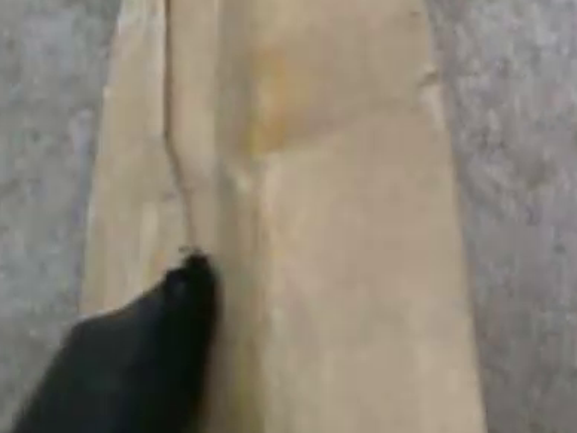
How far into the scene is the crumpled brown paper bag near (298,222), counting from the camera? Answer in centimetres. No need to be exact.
12 centimetres
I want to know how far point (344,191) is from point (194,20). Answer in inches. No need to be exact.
2 inches
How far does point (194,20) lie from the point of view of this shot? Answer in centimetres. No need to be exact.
15 centimetres
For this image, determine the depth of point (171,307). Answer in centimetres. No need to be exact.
11 centimetres
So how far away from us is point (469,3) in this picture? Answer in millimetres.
182 millimetres
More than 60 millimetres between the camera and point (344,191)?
yes
